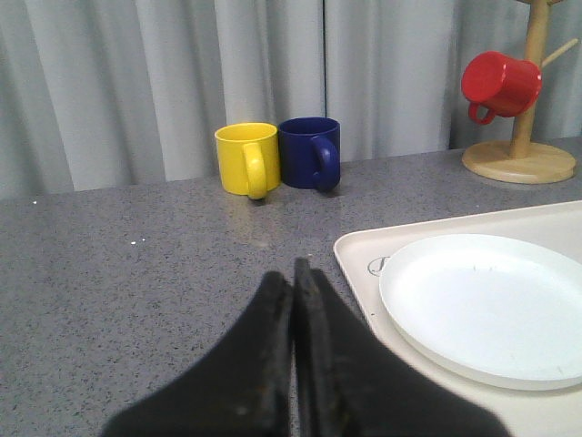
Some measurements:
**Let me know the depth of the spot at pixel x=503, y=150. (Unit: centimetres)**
67.9 cm.

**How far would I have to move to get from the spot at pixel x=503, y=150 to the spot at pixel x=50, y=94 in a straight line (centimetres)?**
65.4 cm.

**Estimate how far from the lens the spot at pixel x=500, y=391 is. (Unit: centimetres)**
30.5 cm.

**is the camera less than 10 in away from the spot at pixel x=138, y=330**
No.

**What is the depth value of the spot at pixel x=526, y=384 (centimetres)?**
29.6 cm.

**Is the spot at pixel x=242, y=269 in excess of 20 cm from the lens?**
Yes.

